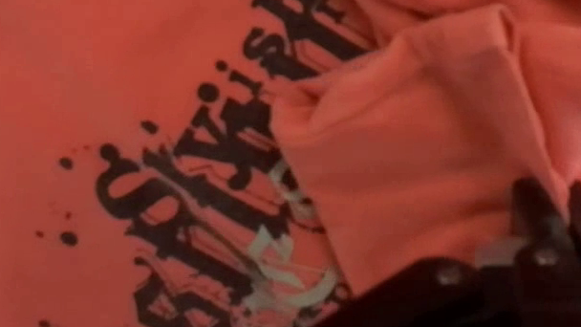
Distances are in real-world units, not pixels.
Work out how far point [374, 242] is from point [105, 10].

about 0.095 m

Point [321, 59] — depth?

about 0.187 m

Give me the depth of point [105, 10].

about 0.199 m

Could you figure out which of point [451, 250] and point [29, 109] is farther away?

point [29, 109]

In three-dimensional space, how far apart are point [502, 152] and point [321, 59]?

about 0.055 m

